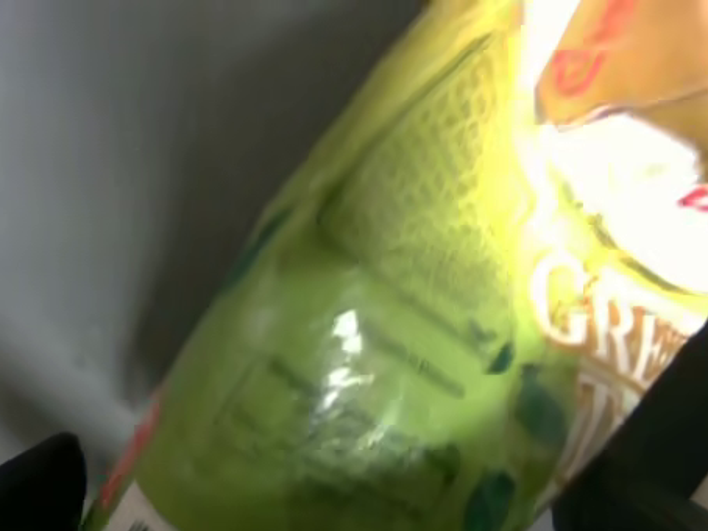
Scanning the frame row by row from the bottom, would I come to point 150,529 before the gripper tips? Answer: Yes.
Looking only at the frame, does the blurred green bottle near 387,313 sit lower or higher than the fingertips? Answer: In the frame, the blurred green bottle near 387,313 appears higher than the fingertips.
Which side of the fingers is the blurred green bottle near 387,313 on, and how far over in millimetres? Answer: It's 11 mm to the right.
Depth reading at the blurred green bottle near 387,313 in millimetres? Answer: I'd say 69 mm.
